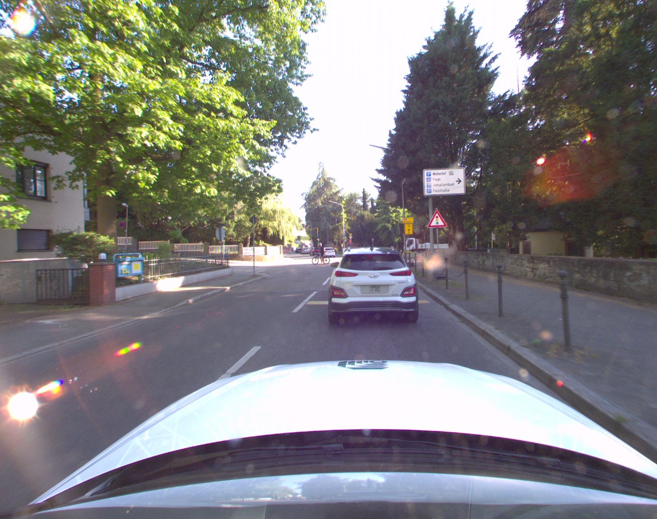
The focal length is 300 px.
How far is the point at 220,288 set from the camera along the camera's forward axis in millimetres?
12411

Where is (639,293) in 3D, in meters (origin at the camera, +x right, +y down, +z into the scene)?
(6.64, 0.72, 5.84)

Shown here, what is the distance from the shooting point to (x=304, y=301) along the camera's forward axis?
8.77 m

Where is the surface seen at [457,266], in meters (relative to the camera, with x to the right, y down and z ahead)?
(7.92, 0.40, 17.79)

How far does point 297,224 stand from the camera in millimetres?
35457

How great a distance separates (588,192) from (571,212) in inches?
38.5

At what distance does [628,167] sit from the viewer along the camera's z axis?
854 cm

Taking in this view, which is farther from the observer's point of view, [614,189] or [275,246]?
[275,246]

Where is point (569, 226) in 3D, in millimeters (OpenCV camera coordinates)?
(10994, -1451, 12675)

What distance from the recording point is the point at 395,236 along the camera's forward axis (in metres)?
58.1

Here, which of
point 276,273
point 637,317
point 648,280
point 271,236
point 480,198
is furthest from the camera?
point 271,236

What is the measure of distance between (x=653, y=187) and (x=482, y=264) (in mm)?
7168

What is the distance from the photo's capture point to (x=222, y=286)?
12.8 metres

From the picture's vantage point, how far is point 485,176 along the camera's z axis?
13.6m

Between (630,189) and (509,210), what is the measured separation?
392cm

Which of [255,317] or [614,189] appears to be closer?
[255,317]

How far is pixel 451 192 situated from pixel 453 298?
6.88 metres

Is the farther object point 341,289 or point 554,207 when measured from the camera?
point 554,207

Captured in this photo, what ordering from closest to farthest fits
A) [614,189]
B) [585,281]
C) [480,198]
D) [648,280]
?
1. [648,280]
2. [585,281]
3. [614,189]
4. [480,198]

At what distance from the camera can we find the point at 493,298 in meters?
7.32

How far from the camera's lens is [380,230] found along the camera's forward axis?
56.7 metres

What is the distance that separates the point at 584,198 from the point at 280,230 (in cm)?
2715

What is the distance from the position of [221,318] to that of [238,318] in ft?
1.21
